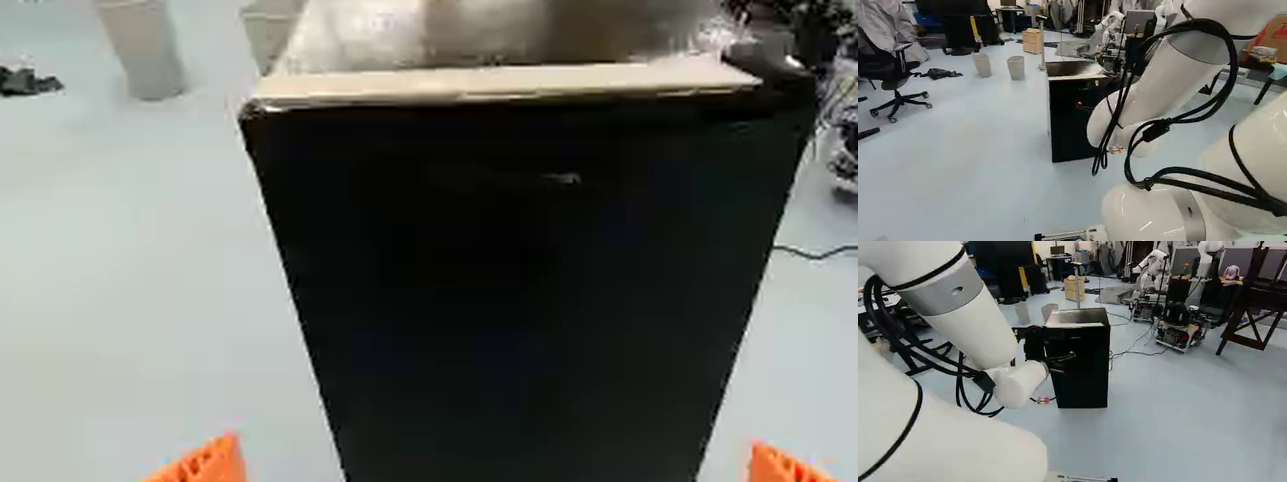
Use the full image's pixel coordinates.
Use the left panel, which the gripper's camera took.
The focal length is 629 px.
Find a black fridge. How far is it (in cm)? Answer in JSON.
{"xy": [531, 353], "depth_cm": 66.8}
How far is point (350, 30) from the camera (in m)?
0.650
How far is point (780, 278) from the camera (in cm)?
162.3
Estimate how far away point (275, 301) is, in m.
1.584
